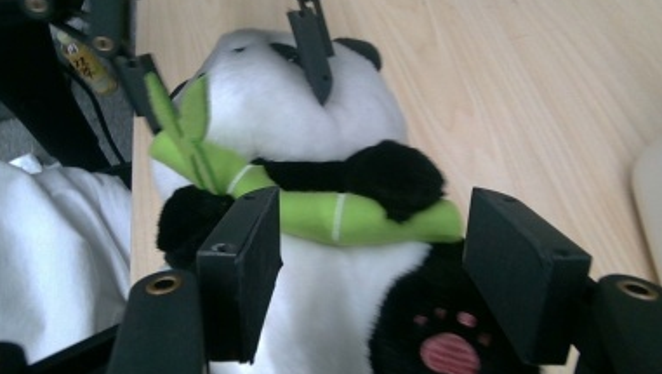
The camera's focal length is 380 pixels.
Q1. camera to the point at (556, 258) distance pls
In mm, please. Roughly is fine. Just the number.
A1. 67

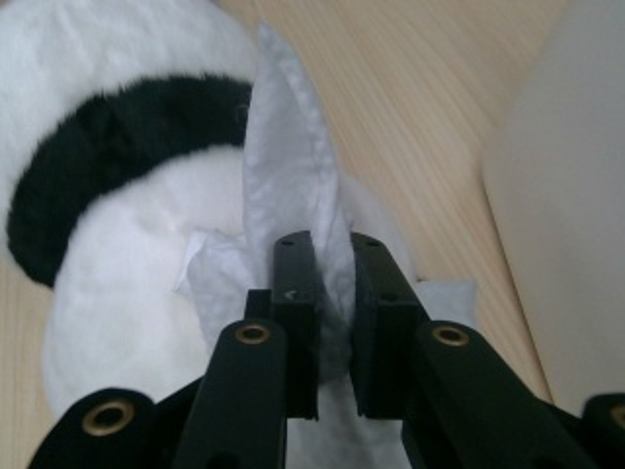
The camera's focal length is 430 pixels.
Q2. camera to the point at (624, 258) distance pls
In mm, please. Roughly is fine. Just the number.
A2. 152

